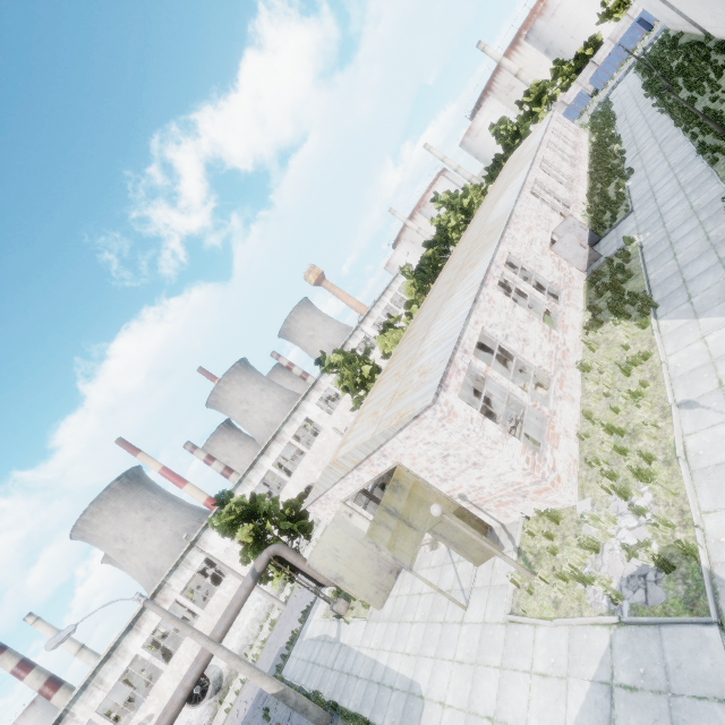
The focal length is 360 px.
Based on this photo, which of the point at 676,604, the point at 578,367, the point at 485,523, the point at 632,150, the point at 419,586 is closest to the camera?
the point at 676,604

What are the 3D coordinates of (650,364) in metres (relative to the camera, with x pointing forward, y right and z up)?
(10.79, 8.58, -0.05)

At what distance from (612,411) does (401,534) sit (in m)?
7.47

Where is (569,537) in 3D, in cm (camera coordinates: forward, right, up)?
(953, 544, -460)

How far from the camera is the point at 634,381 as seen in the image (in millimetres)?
10938

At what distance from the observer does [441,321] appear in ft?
48.9

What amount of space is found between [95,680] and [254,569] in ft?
70.8

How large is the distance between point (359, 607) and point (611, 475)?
1428 cm

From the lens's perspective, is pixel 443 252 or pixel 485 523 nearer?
pixel 485 523

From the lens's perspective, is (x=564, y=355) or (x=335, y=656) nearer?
(x=564, y=355)

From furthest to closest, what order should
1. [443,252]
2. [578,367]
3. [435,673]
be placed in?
1. [443,252]
2. [578,367]
3. [435,673]

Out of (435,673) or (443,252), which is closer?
(435,673)

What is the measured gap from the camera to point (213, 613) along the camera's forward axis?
32062 millimetres

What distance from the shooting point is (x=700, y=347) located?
9.59 m

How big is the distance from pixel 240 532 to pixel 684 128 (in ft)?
105

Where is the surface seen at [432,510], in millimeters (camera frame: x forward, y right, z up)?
(9305, 1788, -3795)

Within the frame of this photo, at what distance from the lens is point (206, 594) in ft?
155

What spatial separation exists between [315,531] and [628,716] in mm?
35674

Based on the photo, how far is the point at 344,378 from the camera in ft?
102

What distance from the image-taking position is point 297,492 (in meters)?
40.6

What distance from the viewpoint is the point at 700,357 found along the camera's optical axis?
9383 mm

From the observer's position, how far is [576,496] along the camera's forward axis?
10.1m

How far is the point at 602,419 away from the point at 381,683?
11.8m
